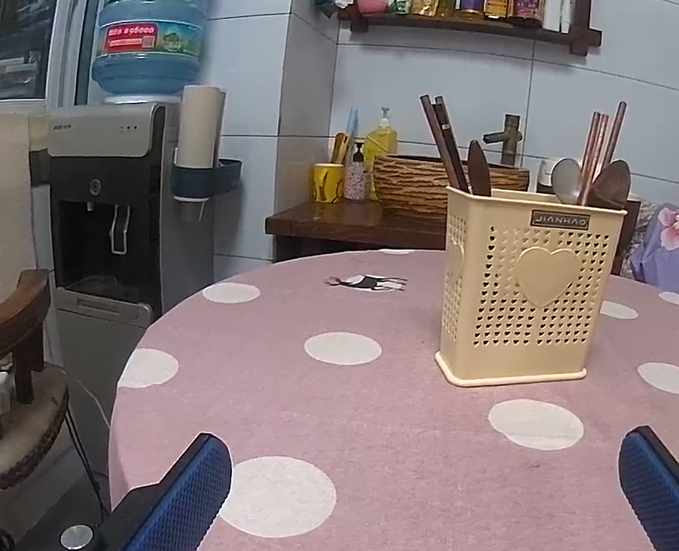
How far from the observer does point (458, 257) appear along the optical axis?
0.37 meters

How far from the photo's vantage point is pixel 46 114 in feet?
3.00

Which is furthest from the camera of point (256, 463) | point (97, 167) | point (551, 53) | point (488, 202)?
point (551, 53)

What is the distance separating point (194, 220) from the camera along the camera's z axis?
1000 millimetres

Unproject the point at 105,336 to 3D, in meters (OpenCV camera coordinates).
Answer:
(-0.542, 0.130, 1.013)

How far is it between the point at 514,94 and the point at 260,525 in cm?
136.8

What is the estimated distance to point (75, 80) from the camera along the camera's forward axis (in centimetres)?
102.7

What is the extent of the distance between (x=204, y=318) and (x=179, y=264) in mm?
602

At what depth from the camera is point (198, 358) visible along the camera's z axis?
41.1cm

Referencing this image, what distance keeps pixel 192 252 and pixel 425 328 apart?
0.76 meters

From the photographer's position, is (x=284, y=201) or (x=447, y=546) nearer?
(x=447, y=546)

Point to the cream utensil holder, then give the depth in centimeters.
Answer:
(523, 296), 35.7 centimeters

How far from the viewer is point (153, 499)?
8.2 cm

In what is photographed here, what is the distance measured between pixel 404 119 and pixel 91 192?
904 mm

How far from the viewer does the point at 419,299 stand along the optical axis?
58.2 centimetres

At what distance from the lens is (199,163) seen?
0.93 meters

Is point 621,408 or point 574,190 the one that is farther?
point 574,190

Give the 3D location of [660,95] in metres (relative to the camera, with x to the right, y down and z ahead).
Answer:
(0.947, -0.572, 1.158)
